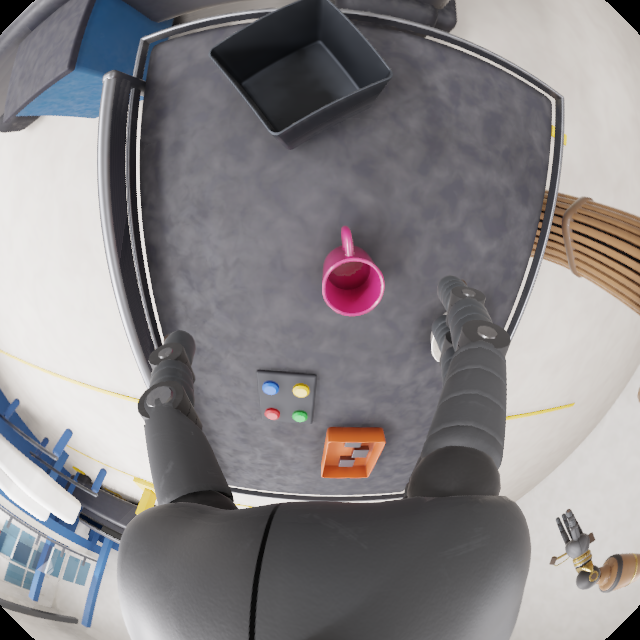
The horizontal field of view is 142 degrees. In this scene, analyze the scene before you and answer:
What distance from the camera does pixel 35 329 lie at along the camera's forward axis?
1.592 metres

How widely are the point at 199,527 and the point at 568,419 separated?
15.015ft

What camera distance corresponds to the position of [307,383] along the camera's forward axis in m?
0.536

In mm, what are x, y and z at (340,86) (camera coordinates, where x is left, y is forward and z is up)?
(-30, 270, 344)

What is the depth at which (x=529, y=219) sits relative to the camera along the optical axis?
0.357 m

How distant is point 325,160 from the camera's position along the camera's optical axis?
0.335m

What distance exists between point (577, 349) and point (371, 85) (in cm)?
299.6

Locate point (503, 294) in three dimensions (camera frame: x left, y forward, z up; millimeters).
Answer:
(-380, 439, 53)

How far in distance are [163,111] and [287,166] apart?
0.251 meters

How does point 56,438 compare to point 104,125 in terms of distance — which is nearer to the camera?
point 104,125

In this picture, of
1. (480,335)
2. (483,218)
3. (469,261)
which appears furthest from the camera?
(469,261)

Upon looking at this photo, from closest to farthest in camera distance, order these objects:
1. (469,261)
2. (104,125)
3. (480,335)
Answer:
(480,335), (104,125), (469,261)

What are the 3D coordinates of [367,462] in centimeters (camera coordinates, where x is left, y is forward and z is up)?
(-15.0, 72.4, -45.1)

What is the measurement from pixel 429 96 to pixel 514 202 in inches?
9.49

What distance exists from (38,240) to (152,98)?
2262mm

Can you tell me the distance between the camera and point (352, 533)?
0.026 meters

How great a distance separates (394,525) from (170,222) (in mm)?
484

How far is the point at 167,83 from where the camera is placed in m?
0.246

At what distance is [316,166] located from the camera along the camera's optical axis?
34.0 centimetres

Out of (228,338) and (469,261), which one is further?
(228,338)

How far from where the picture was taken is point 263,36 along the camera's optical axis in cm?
17.0

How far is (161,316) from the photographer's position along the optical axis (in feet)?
1.542
